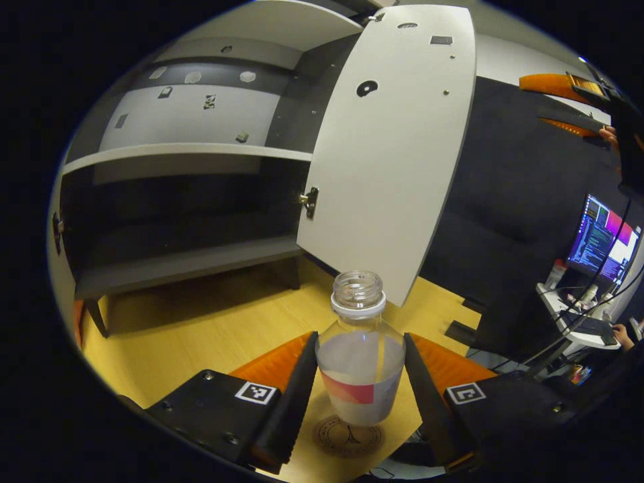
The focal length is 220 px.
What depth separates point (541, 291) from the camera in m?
0.47

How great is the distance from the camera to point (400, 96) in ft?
0.68

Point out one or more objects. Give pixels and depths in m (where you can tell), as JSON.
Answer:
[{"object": "wooden table", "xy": [202, 329], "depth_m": 0.281}, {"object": "desk", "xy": [553, 302]}, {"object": "clear uncapped bottle", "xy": [359, 355]}, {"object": "white cabinet", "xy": [188, 153]}, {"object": "round printed coaster", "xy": [348, 437]}]

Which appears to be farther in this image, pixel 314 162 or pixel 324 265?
pixel 324 265

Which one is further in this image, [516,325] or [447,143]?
[516,325]

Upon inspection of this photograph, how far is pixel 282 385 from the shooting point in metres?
0.08

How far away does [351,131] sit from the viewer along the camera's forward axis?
27.0 cm

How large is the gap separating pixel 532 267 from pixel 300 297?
0.93 metres

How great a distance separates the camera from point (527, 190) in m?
0.56

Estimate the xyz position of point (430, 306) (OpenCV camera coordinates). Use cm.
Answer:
(23.2, 16.5, 40.6)

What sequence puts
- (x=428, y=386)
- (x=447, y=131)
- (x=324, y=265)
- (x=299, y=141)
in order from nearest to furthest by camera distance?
(x=428, y=386), (x=447, y=131), (x=299, y=141), (x=324, y=265)

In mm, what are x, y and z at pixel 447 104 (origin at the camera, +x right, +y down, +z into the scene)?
(131, -181, 166)

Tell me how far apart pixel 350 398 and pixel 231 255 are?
10.28 inches

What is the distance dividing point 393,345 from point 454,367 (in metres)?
0.04

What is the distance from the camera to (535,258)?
21.78 inches

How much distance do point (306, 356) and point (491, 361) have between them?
1.29 metres

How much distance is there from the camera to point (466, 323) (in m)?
0.35

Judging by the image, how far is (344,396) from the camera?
0.10 metres
